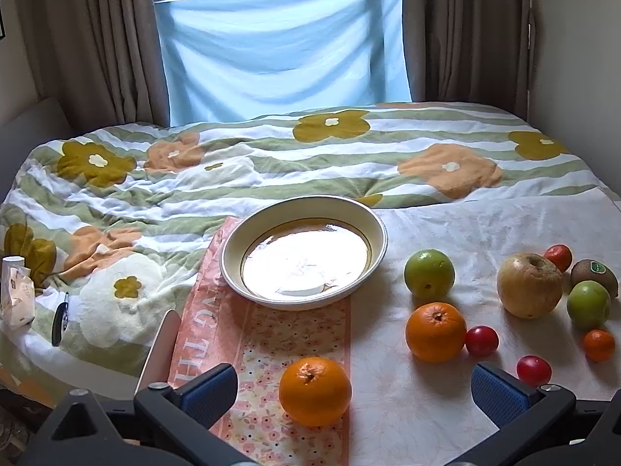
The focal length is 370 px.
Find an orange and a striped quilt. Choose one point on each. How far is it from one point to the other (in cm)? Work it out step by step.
Orange: pixel (313, 386), depth ≈ 28.0 cm
Striped quilt: pixel (111, 215), depth ≈ 91.9 cm
Gap in the image plane ≈ 75.6 cm
Depth gap = 91.9 − 28.0 = 63.9 cm
Straight-line distance = √(gap in the image plane² + depth gap²) = √(75.6² + 63.9²) = 99.0 cm
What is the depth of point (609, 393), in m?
0.289
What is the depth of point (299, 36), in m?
1.343
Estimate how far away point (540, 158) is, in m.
0.980
